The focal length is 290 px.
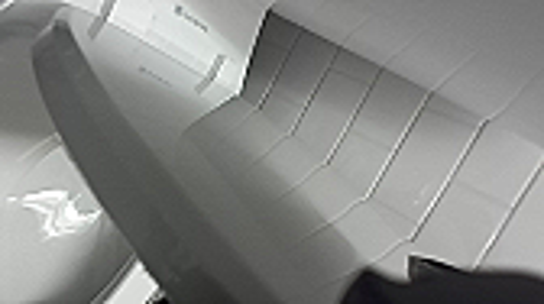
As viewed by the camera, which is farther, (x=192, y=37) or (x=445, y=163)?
(x=445, y=163)

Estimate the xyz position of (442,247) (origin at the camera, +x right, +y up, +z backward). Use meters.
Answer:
(0.263, -0.132, -0.435)

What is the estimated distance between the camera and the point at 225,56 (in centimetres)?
37.9

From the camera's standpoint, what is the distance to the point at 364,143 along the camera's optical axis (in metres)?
0.488

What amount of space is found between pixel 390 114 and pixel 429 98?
0.062 m

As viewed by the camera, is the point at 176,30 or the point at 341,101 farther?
the point at 341,101

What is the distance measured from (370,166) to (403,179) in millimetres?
53

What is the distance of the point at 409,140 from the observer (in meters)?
0.467

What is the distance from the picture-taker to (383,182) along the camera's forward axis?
0.472 metres

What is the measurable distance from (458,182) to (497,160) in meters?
0.061

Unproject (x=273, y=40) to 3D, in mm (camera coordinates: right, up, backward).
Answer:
(12, 233, -566)

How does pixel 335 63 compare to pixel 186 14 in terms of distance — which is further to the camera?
pixel 335 63

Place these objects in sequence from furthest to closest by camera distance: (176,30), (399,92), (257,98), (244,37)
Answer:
1. (257,98)
2. (399,92)
3. (244,37)
4. (176,30)

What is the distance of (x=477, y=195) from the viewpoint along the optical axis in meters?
0.428

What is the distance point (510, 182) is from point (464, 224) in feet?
0.285

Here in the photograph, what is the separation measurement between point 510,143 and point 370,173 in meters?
0.198

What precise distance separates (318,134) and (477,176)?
0.248 m

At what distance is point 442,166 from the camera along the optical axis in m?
0.449

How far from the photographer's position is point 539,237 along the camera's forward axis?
0.397m

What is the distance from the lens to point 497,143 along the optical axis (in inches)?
16.80

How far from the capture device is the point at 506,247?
408mm

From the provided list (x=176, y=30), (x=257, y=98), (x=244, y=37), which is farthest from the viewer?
(x=257, y=98)

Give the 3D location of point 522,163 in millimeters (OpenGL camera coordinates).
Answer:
(368, -5, -416)
